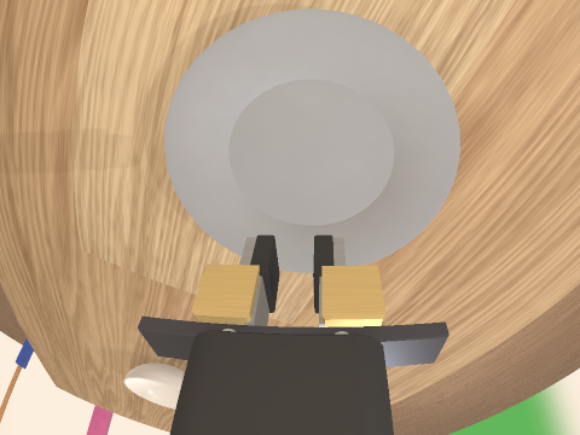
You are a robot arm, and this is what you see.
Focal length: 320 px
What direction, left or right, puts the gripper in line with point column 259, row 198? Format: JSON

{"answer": "left"}

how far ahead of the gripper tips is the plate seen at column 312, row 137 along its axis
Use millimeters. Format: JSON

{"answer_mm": 84}

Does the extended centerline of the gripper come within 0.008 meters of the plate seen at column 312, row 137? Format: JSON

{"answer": false}

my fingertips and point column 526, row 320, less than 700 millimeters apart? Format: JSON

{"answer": true}

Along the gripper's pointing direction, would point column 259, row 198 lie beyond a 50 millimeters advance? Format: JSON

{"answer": true}

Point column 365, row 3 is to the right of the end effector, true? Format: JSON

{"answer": true}

